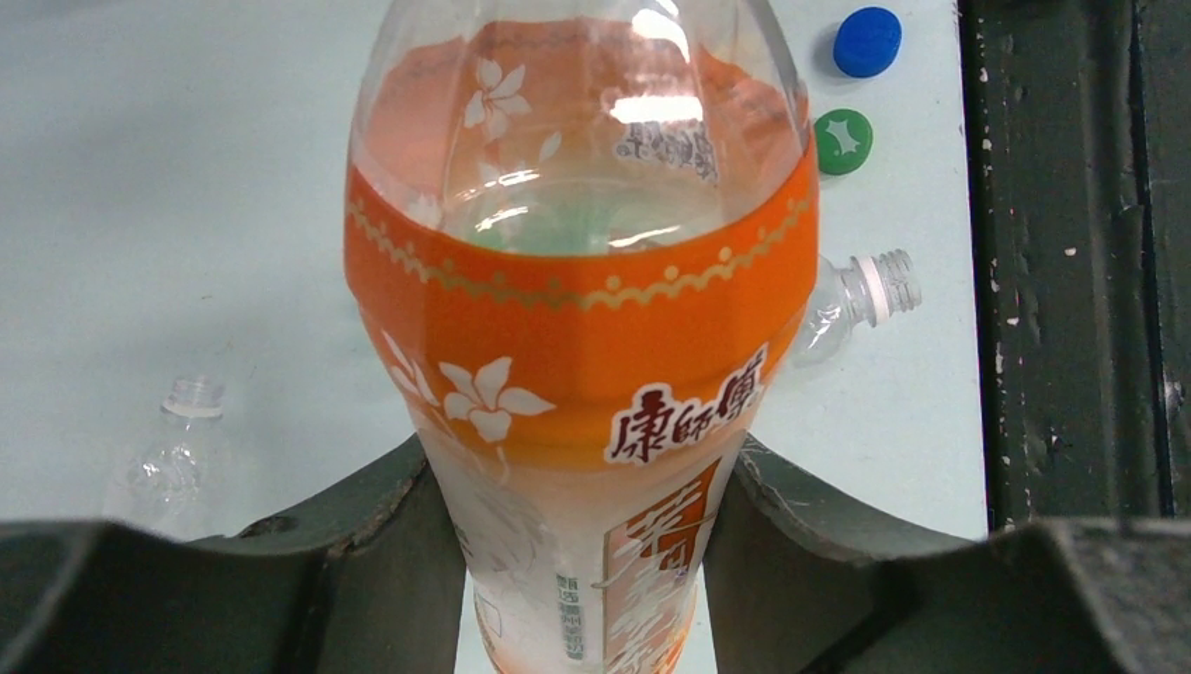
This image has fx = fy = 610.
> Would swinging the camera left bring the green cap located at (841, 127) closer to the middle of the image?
No
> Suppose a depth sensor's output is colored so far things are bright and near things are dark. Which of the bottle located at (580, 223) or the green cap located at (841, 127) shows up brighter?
The green cap
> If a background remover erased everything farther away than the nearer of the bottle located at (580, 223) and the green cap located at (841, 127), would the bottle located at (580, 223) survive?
Yes
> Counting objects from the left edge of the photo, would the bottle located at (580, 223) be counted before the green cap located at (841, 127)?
Yes
